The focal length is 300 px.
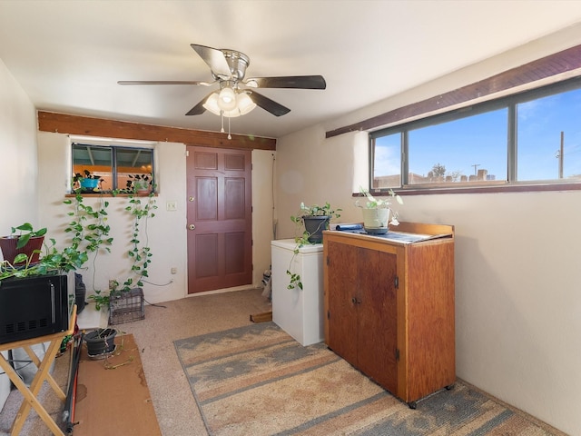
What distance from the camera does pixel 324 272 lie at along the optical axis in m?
2.62

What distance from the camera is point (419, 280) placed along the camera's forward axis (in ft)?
6.28

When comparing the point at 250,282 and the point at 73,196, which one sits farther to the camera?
the point at 250,282

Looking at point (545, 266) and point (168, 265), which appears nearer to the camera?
point (545, 266)

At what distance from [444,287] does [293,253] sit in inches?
49.2

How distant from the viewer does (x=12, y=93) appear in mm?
2234

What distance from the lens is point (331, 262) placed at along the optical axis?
8.30ft

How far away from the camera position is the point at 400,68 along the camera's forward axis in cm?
213

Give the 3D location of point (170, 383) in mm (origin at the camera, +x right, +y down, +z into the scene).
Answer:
(-847, 1167, 2137)

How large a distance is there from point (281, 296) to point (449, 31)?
7.98ft

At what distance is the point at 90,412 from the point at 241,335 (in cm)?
132

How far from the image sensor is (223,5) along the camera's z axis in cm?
145

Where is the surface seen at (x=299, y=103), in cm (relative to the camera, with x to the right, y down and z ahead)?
(8, -109, 289)

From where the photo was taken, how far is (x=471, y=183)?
223cm

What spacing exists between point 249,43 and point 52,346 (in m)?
1.93

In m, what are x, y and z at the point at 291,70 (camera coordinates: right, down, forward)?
(0.01, -1.06, 2.17)

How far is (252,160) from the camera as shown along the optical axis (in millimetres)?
4434

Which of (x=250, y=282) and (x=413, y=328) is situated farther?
(x=250, y=282)

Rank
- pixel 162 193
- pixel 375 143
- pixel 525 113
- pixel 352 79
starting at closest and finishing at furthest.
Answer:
pixel 525 113
pixel 352 79
pixel 375 143
pixel 162 193

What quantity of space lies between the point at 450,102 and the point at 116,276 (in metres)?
3.86

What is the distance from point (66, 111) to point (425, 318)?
12.6 ft

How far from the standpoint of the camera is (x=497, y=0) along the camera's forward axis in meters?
1.41

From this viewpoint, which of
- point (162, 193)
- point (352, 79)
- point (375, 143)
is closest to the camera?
point (352, 79)
